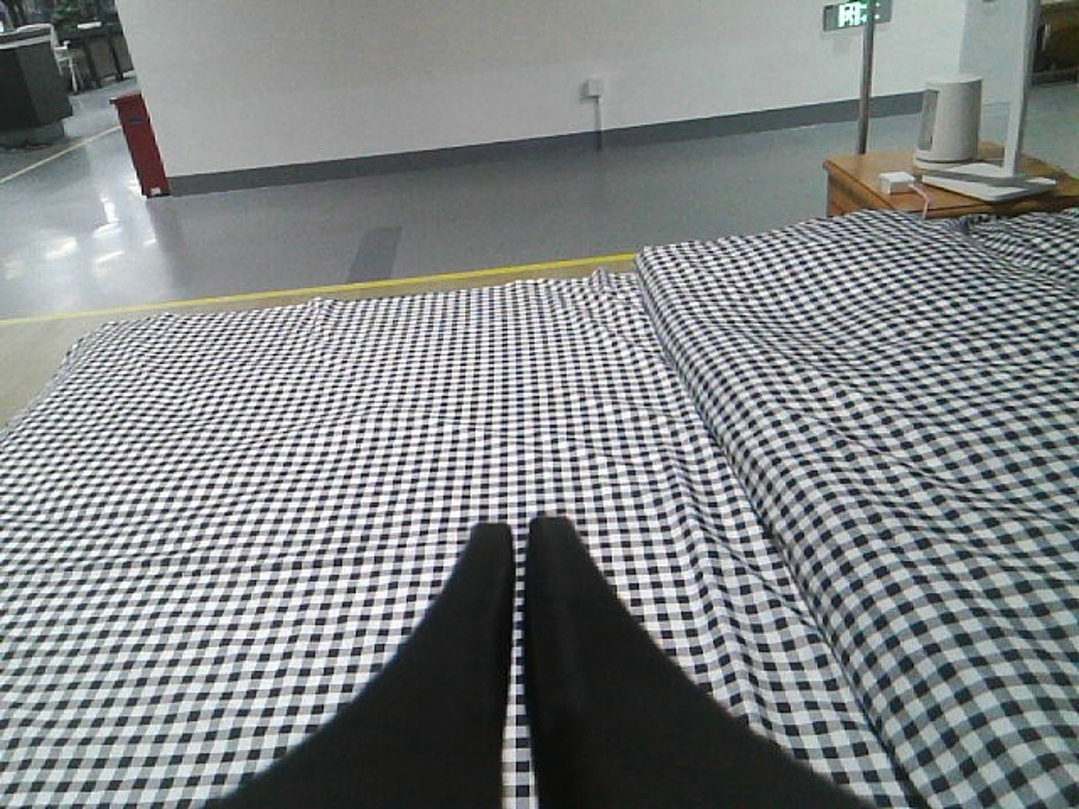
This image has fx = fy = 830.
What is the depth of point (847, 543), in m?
0.682
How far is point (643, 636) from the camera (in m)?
0.085
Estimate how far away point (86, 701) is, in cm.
71.6
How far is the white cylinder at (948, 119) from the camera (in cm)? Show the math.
Physical size ≈ 17.3 cm
Endpoints: (946, 162), (951, 78)
Size in the image = √((951 − 946)² + (162 − 78)²) = 84 px
Distance from the camera = focal length × physical size ÷ size in the image = 830 × 17.3 ÷ 84 = 170.9 cm
